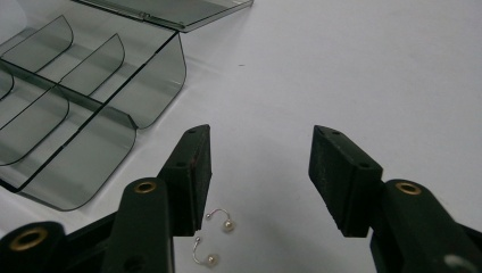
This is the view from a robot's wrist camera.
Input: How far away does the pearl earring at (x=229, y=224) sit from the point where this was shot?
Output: 138 mm.
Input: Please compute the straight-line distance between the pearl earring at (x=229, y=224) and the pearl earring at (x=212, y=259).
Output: 20 mm.
